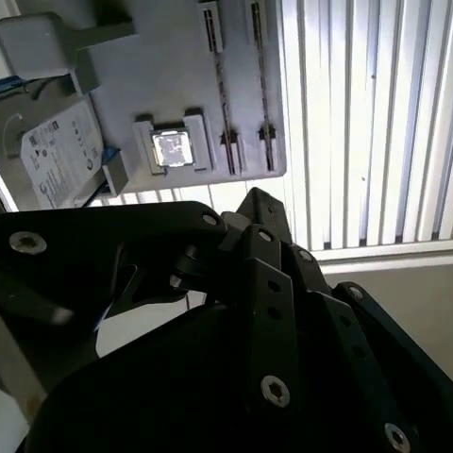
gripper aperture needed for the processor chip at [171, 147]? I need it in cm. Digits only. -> 3.4
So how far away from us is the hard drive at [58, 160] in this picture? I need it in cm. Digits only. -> 27.8
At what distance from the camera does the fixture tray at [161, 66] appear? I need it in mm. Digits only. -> 320
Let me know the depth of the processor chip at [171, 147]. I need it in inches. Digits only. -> 13.7
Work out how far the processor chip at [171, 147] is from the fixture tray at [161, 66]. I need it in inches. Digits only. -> 2.8
